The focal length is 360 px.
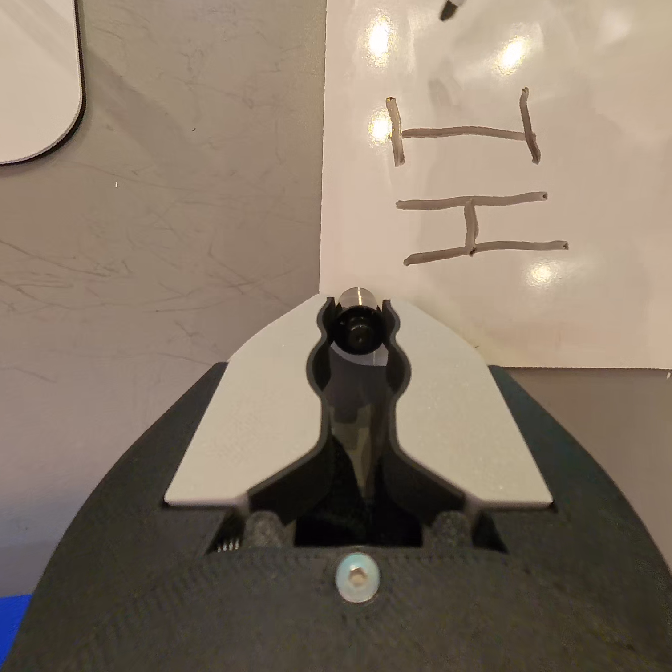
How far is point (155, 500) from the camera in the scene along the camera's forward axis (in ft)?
0.214

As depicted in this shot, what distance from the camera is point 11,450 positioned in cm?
14.1

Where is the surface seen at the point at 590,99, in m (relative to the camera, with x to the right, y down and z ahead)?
(0.123, -0.113, 0.162)

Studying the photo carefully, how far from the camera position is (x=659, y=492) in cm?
13.3

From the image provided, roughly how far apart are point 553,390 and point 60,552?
6.12 inches

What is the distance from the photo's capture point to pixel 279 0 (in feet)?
0.569

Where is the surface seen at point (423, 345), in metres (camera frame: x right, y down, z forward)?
(0.025, 0.003, 0.098)

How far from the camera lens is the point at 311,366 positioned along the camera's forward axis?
0.094m

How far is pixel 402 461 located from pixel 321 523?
8.0cm

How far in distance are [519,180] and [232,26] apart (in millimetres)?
153

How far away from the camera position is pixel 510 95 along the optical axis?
163 mm

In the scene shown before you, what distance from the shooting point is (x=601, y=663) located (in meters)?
0.040

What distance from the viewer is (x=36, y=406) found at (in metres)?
0.143

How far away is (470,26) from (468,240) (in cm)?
11.2

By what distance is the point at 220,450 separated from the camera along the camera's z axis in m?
0.073

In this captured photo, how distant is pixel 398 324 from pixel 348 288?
0.046 meters

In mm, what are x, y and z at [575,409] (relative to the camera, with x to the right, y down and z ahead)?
(98, 30, 139)

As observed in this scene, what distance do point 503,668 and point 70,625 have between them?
5.6 cm
